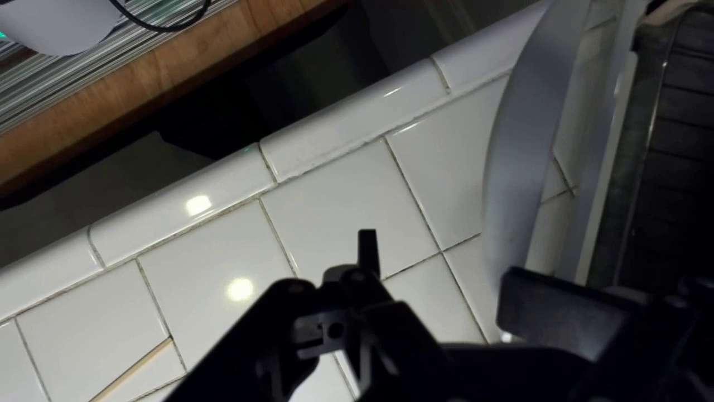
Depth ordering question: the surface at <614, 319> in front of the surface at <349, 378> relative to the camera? Yes
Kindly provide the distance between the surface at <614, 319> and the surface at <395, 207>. 21.8 cm
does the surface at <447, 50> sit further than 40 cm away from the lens No
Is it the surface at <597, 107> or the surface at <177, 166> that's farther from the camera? The surface at <177, 166>
